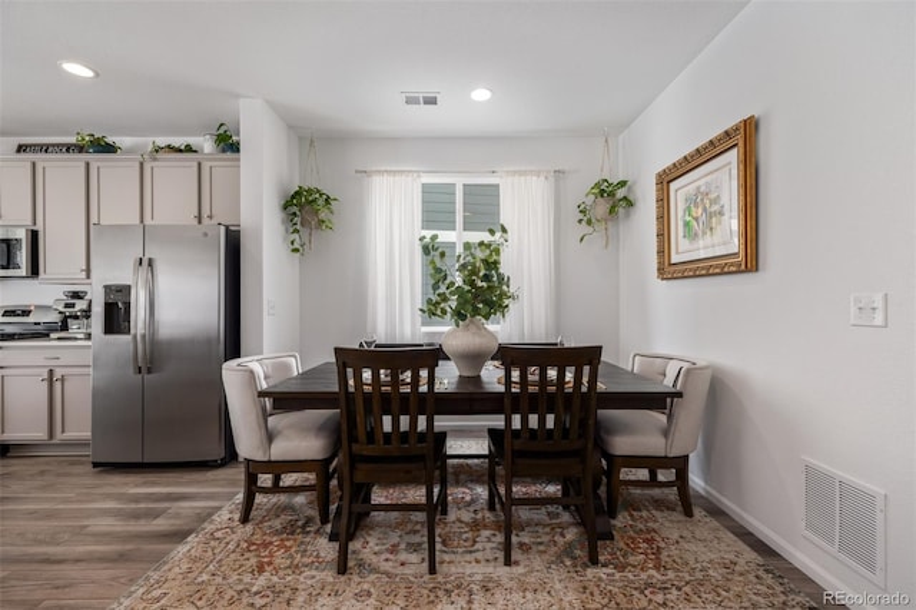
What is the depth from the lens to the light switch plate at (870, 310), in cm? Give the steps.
Edge pixels: (849, 309), (887, 309)
Actual size across the view ≈ 13.9 cm
Size in the image = 887 − 849 = 38 px
Focal length ≈ 430 px
Depth = focal length × actual size / size in the image = 430 × 13.9 / 38 = 157.3 cm
